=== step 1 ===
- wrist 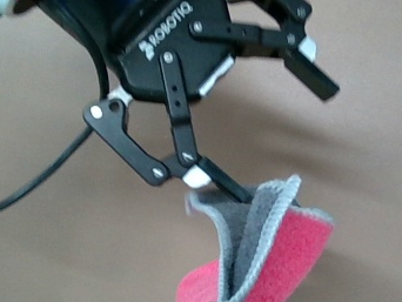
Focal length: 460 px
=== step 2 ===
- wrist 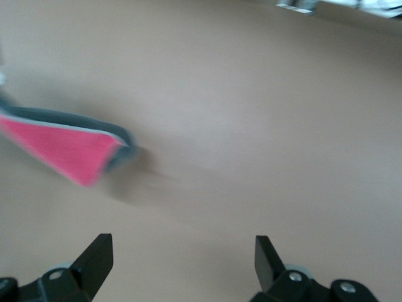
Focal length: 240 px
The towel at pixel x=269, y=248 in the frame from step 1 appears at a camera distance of 15 centimetres.
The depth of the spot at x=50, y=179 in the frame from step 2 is 59 centimetres.
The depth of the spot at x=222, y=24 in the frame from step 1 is 26 centimetres.
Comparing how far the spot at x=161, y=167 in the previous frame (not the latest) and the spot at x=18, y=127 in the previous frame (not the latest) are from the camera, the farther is the spot at x=18, y=127 in the previous frame (not the latest).
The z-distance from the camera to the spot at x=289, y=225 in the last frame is 53 centimetres.
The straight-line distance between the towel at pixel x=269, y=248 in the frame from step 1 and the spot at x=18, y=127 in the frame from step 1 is 56 centimetres.
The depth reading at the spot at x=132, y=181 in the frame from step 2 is 58 centimetres.
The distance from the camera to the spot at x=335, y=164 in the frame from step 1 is 51 centimetres.
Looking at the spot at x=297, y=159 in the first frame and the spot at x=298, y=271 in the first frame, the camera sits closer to the spot at x=298, y=271 in the first frame.
